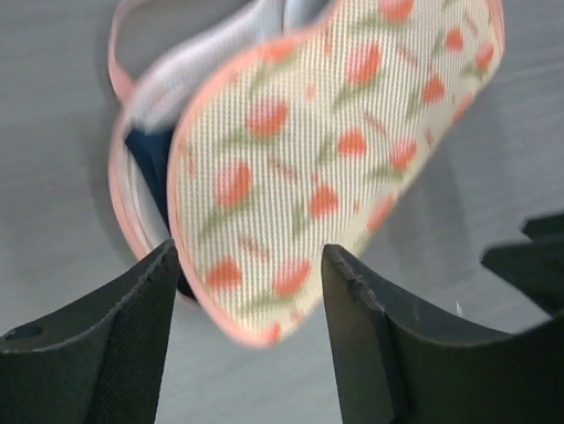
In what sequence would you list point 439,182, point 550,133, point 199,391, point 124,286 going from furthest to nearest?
point 550,133 → point 439,182 → point 199,391 → point 124,286

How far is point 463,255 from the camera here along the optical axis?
39.4cm

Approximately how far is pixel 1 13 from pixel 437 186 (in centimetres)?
35.4

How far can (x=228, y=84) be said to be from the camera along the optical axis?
0.263 m

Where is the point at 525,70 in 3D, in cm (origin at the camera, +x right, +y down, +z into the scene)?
(23.9, -13.9, 42.9)

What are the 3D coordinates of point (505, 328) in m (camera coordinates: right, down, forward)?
(0.207, 0.107, 0.411)

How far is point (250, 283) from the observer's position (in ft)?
0.854

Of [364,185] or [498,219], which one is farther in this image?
[498,219]

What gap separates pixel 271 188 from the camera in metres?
0.271

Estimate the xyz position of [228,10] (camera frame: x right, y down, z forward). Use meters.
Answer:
(-0.040, -0.151, 0.319)

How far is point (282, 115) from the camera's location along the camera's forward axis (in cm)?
27.3

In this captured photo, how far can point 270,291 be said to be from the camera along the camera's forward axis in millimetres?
267

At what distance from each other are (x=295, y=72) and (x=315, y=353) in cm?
20.9

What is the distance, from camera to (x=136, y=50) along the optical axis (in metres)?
0.294

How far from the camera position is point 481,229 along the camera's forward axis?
1.321 ft

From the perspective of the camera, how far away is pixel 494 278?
1.334 ft

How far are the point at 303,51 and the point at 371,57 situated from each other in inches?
1.81

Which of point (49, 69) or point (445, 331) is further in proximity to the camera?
point (49, 69)

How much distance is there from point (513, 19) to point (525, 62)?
0.144 ft

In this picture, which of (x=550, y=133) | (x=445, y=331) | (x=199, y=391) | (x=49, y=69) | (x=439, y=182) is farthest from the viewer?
(x=550, y=133)

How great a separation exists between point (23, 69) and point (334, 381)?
31.4 cm

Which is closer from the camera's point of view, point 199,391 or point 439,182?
point 199,391

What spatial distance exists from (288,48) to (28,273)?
0.218m
